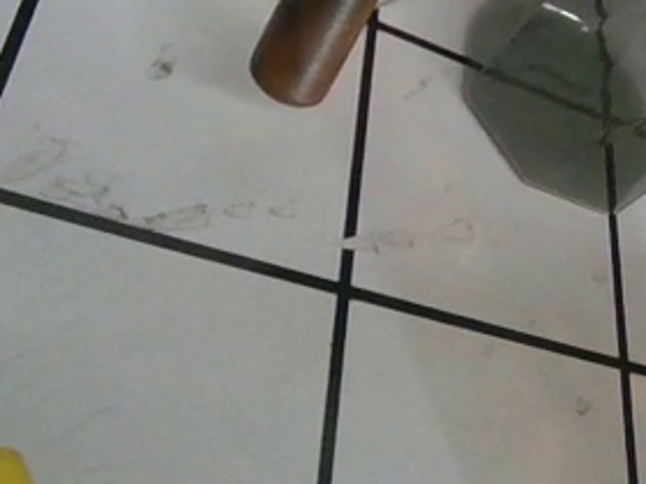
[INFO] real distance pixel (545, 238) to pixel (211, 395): 12.6 cm
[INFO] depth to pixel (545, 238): 29.8 cm
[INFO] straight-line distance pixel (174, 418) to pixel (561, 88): 14.9 cm
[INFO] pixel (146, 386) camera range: 22.6 cm
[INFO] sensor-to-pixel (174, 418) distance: 22.6 cm
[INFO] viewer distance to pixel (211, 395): 23.1 cm
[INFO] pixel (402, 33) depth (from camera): 31.0 cm
